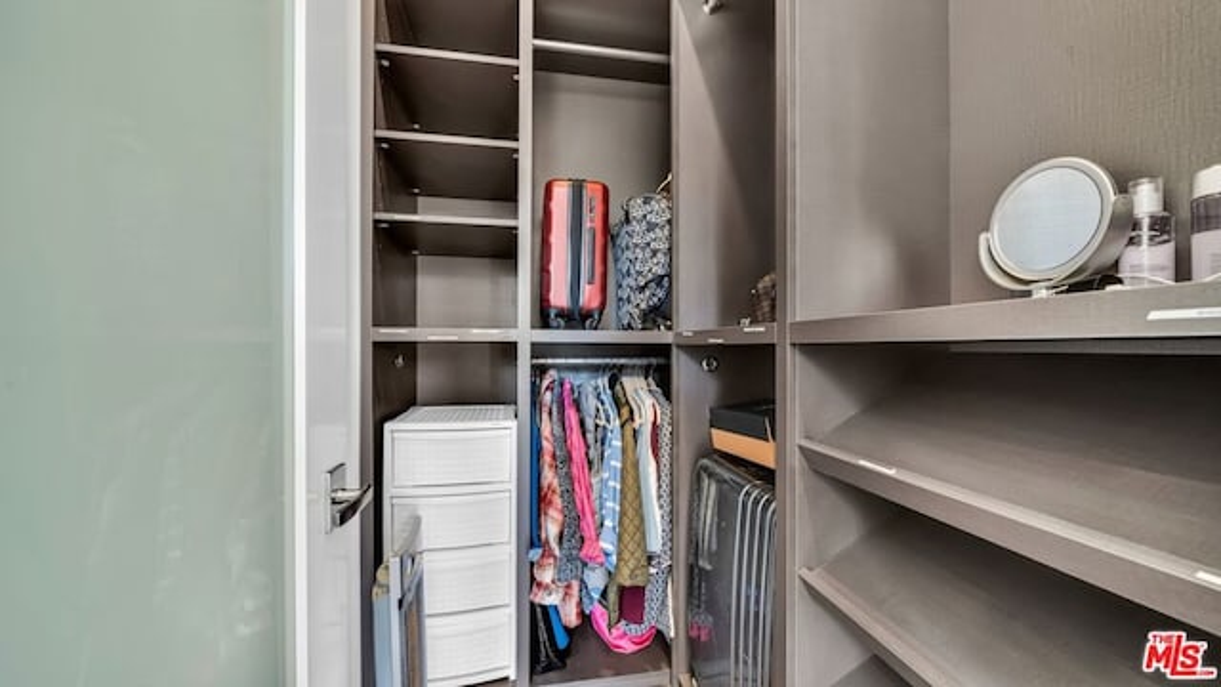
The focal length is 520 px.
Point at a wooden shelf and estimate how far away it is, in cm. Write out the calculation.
Position in the image: (443, 334)
Opposite edges: (371, 336), (516, 334)
Apparent size = sqrt((516 - 371)^2 + (336 - 334)^2) = 145 px
Real size: about 43.7 cm
Depth = focal length * real size / apparent size = 520 * 43.7 / 145 = 156.7 cm
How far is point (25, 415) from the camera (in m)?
0.574
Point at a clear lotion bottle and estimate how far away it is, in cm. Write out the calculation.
Position in the image: (1149, 237)
Opposite edges: (1149, 178), (1149, 285)
Apparent size = 285 - 178 = 107 px
Real size: about 16.1 cm
Depth = focal length * real size / apparent size = 520 * 16.1 / 107 = 78.2 cm
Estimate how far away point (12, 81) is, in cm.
56.6
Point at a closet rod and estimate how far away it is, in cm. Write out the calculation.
Position in the image: (601, 361)
Opposite edges: (531, 361), (668, 361)
Apparent size = 668 - 531 = 137 px
Real size: about 49.7 cm
Depth = focal length * real size / apparent size = 520 * 49.7 / 137 = 188.6 cm
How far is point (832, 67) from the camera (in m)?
1.085
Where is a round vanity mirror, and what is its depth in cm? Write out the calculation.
Position in the image: (1055, 226)
Opposite edges: (983, 266), (1115, 191)
Apparent size = sqrt((1115 - 983)^2 + (266 - 191)^2) = 152 px
Real size: about 24.2 cm
Depth = focal length * real size / apparent size = 520 * 24.2 / 152 = 82.8 cm
